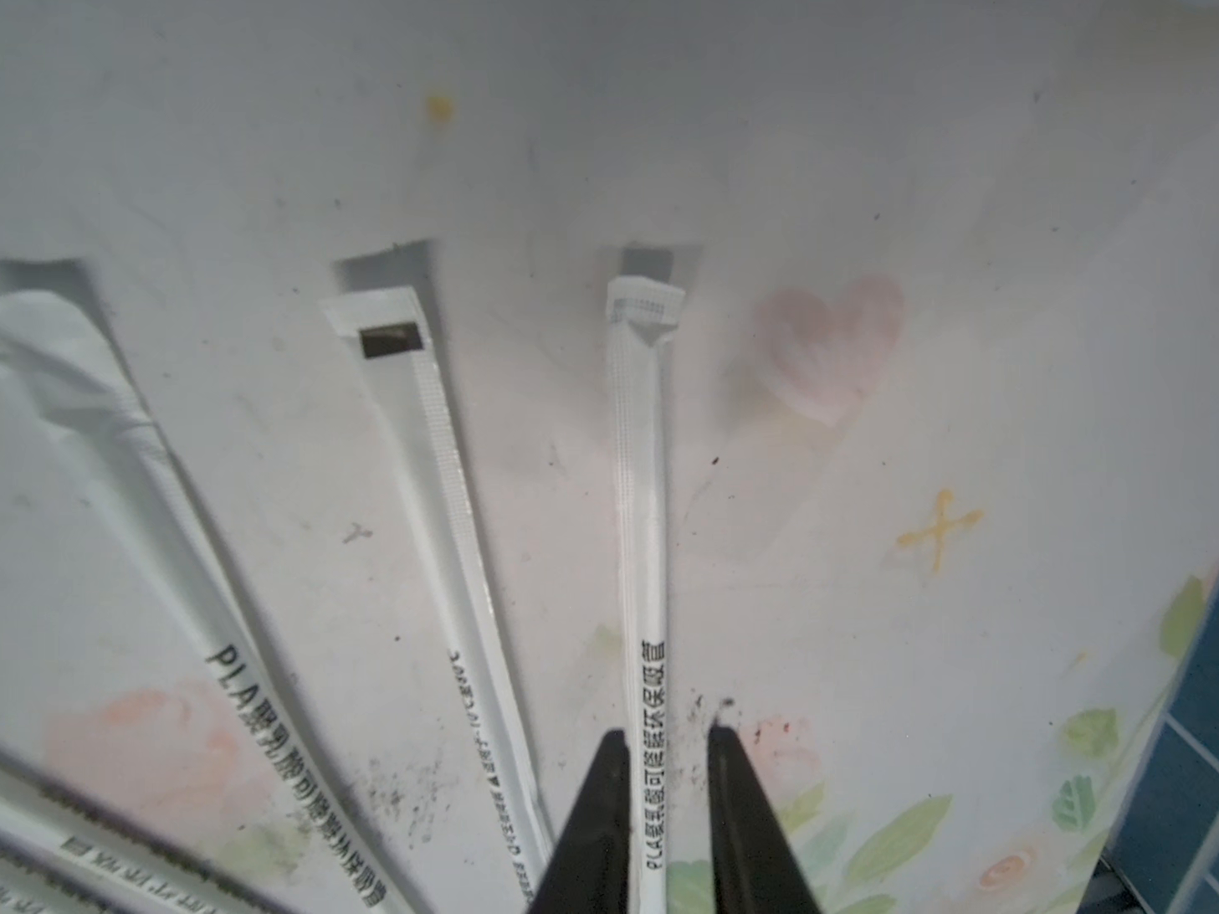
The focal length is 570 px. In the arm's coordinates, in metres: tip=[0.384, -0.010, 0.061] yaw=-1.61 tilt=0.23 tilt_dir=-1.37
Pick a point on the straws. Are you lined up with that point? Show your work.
Straws: at (640, 519)
Going straight down, the gripper lands at: (616, 574)
Offset right in the picture ≈ 0.005 m
Offset up in the picture ≈ 0.013 m
Picture right, in the arm's axes = (cos(yaw), sin(yaw)) = (cos(-1.61), sin(-1.61)) = (-0.039, -0.999)
Picture up, in the arm's axes = (-sin(yaw), cos(yaw)) = (0.999, -0.039)
Move = offset right × picture right + offset up × picture up = 0.005 × (-0.039, -0.999) + 0.013 × (0.999, -0.039) = (0.013, -0.006) m
Goal = tip + move = (0.384, -0.010) + (0.013, -0.006) = (0.397, -0.016) m
Length of the move = √(0.013² + (-0.006)²) = 0.014 m
Lined up (within 0.02 m)? 0.014 < 0.02, so yes
